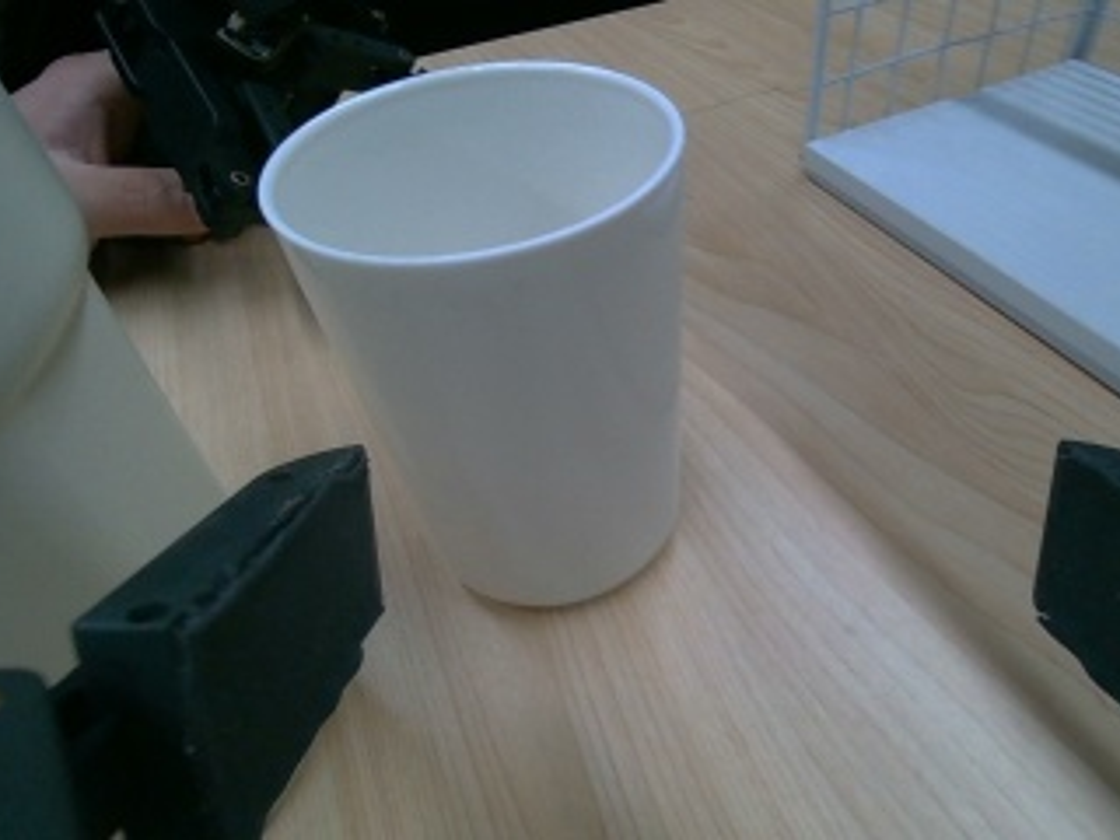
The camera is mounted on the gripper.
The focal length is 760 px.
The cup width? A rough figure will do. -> about 7 cm
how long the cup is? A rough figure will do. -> about 12 cm
